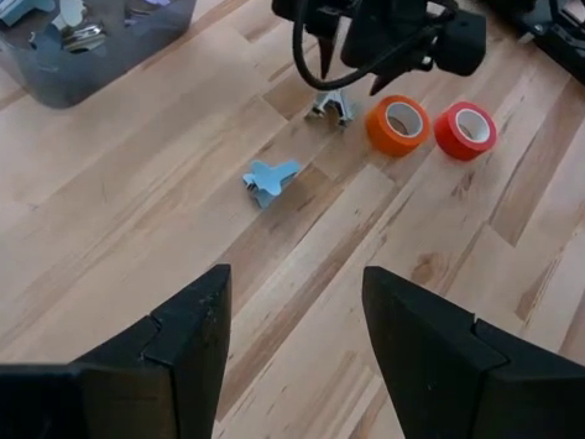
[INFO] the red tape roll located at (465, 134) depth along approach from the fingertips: 35 centimeters.
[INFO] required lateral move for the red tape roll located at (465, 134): Right.
